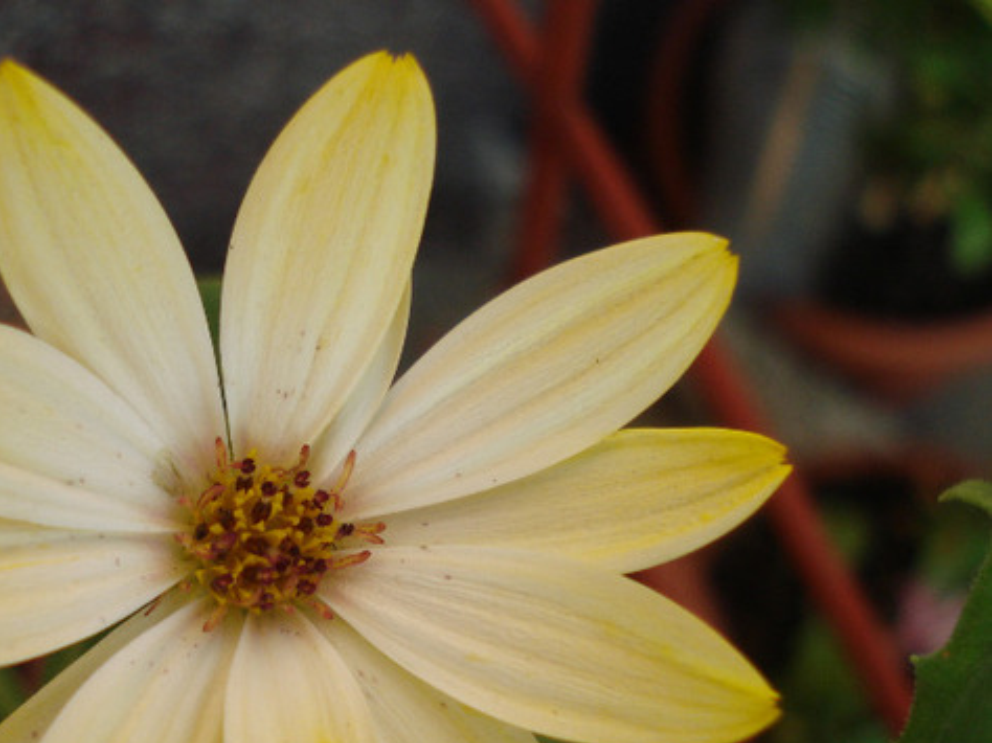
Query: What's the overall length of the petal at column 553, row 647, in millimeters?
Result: It measures roughly 27mm.
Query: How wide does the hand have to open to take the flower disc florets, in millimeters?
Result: Best guess: 13mm.
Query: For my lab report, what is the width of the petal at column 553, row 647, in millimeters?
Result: 10mm
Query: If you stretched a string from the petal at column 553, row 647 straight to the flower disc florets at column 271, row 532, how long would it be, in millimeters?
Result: approx 23mm
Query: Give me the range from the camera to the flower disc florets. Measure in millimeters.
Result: 134mm from the camera.
